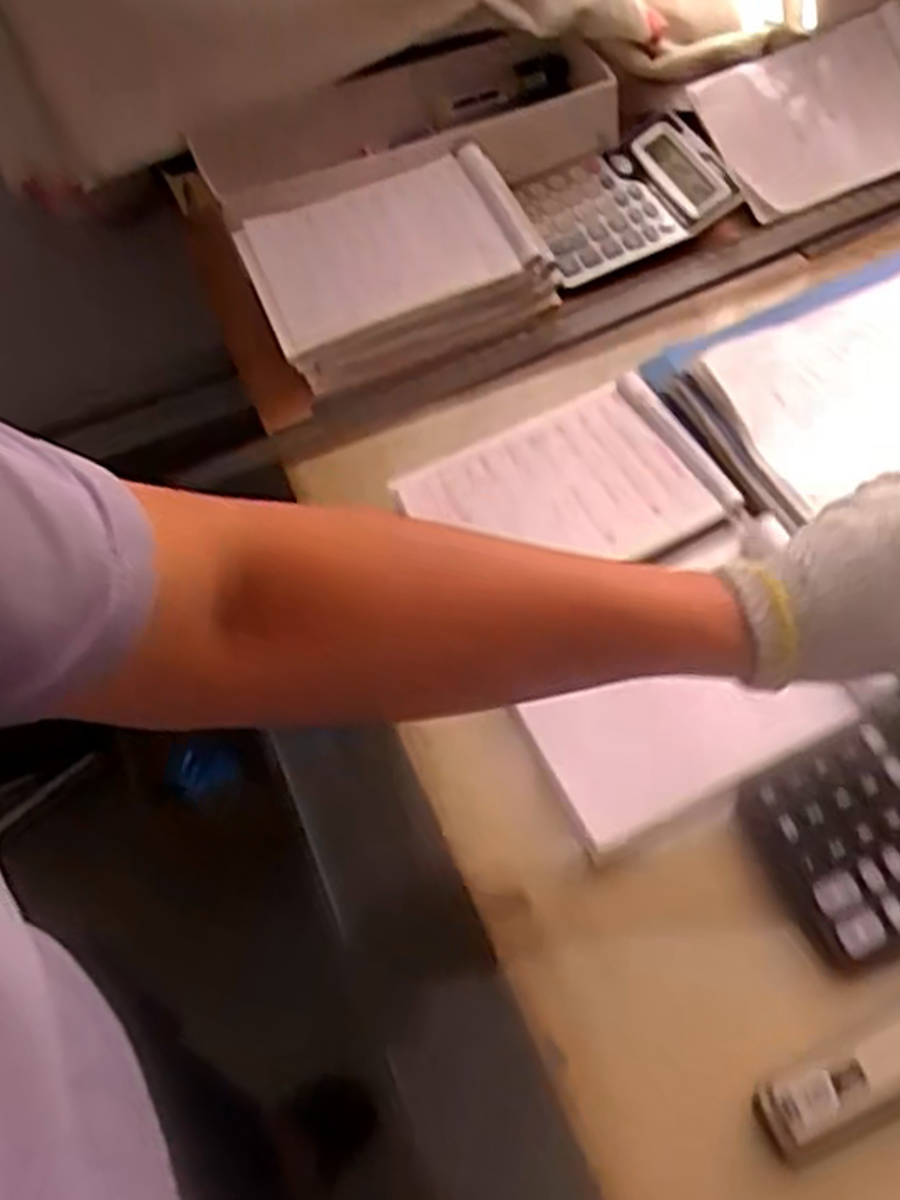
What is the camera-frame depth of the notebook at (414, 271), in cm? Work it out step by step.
Edges: (266, 318), (532, 223)
Real size parallel to the image plane: about 20.2 cm
Size in pixels = sqrt((532 - 266)^2 + (318 - 223)^2) = 282 px
Focal length: about 1090 px
Distance = focal length * real size / size in pixels = 1090 * 20.2 / 282 = 78.1 cm
